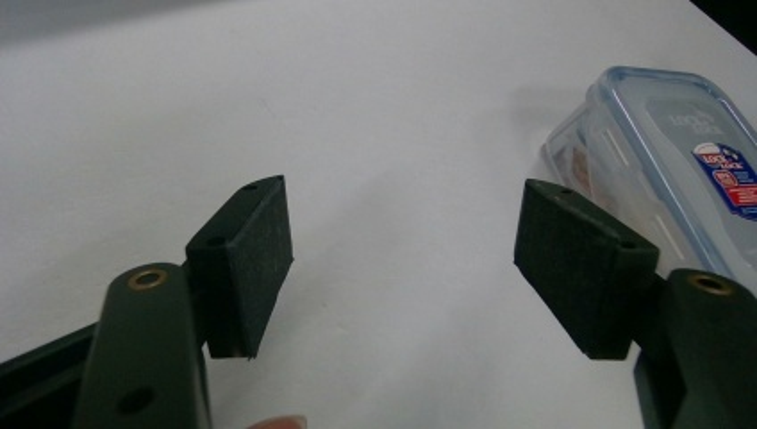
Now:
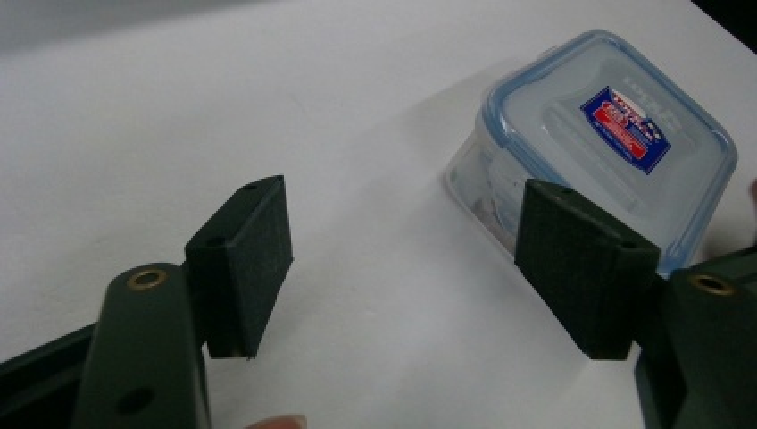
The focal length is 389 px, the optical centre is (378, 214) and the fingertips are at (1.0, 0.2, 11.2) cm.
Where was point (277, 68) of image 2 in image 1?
[247, 70]
